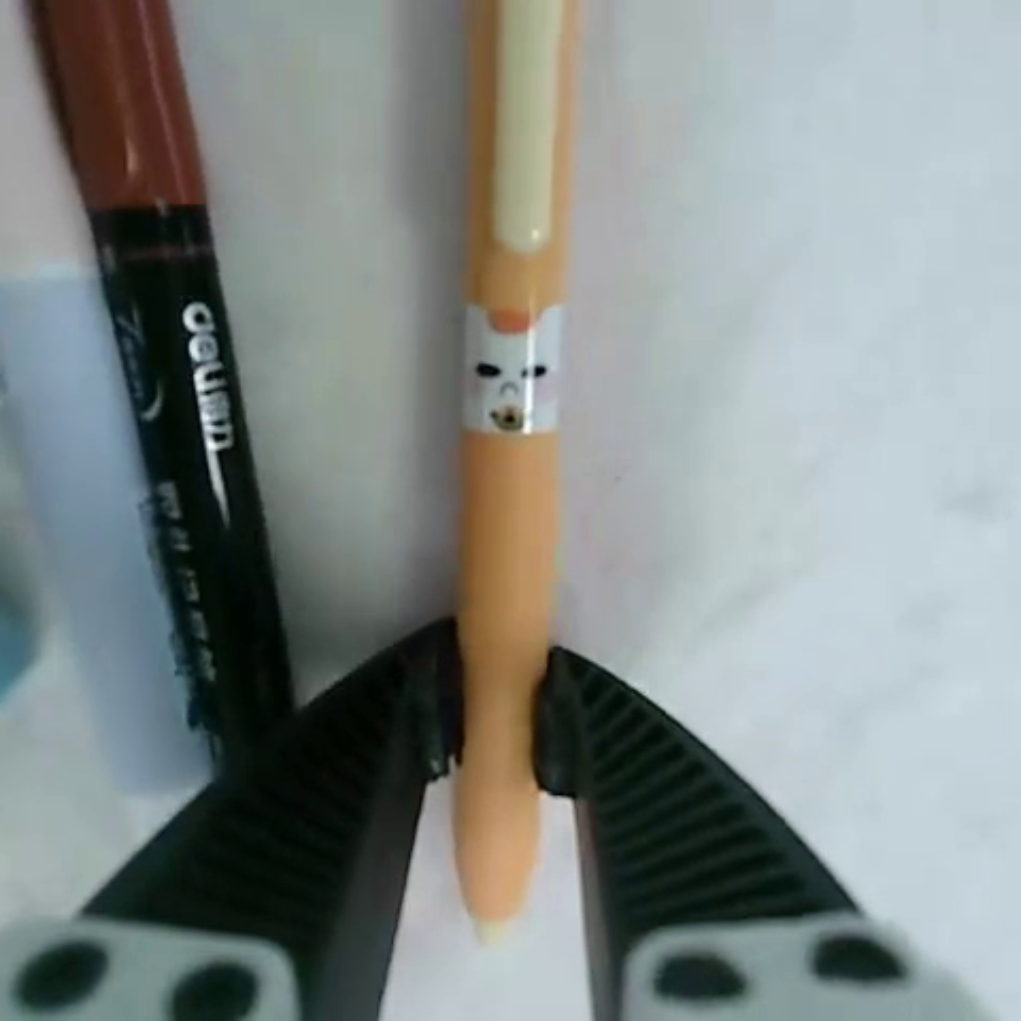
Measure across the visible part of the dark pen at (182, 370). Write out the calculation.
Physical size ≈ 1.3 cm
Edges: (126, 383), (232, 359)
Apparent size = sqrt((232 - 126)^2 + (383 - 359)^2) = 109 px
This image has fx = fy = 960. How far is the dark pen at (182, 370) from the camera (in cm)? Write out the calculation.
Depth = focal length * physical size / apparent size = 960 * 1.3 / 109 = 11.4 cm
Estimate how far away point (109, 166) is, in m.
0.110
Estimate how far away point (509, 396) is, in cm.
12.4
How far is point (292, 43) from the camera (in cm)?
11.7
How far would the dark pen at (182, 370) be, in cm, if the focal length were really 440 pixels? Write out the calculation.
Depth = focal length * physical size / apparent size = 440 * 1.3 / 109 = 5.2 cm
